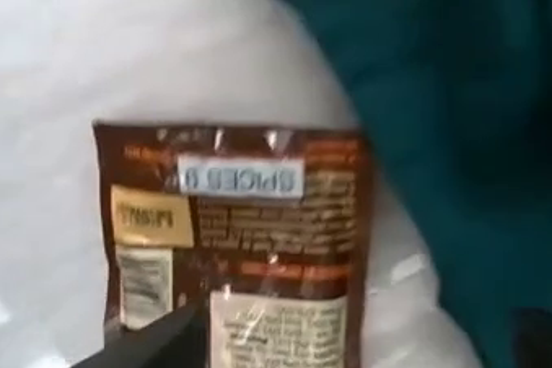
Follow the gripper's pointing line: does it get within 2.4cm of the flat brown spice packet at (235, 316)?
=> nope
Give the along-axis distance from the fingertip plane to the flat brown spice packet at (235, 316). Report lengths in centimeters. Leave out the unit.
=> 4.0
